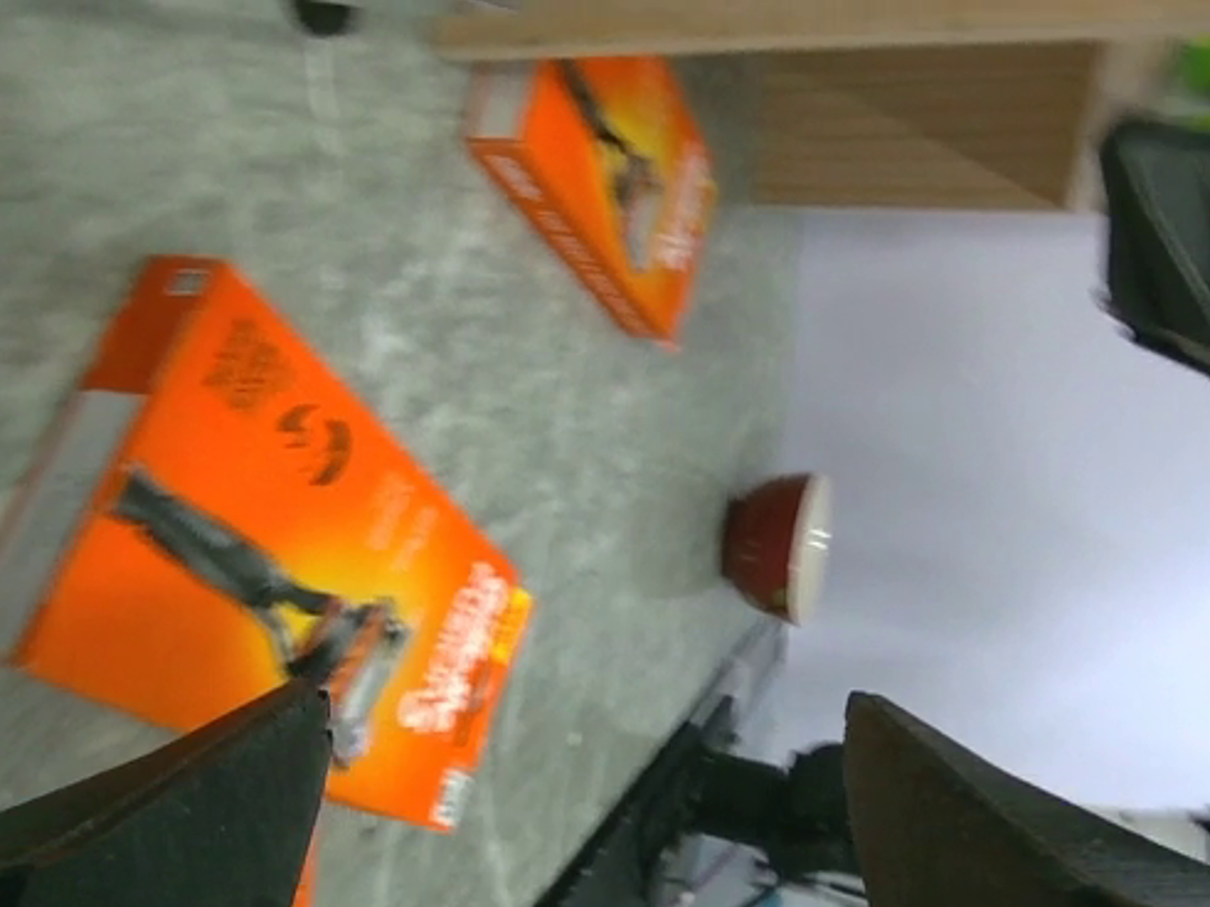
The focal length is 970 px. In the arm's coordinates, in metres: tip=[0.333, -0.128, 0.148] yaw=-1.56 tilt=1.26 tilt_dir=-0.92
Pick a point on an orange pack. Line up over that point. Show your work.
Orange pack: pixel (218, 533)
Going straight down, the gripper lands at: (61, 620)
Gap right in the picture ≈ 0.043 m
Gap up in the picture ≈ 0.010 m
Picture right, in the arm's axes = (cos(yaw), sin(yaw)) = (cos(-1.56), sin(-1.56)) = (0.011, -1.000)
Picture up, in the arm's axes = (-sin(yaw), cos(yaw)) = (1.000, 0.011)
Move = gap right * picture right + gap up * picture up = 0.043 * (0.011, -1.000) + 0.010 * (1.000, 0.011) = (0.010, -0.043) m
New position = tip + move = (0.333, -0.128) + (0.010, -0.043) = (0.343, -0.171) m
Distance to move = sqrt(0.010^2 + (-0.043)^2) = 0.044 m
Lined up to begin with (within 0.02 m)? 0.044 >= 0.02, so no
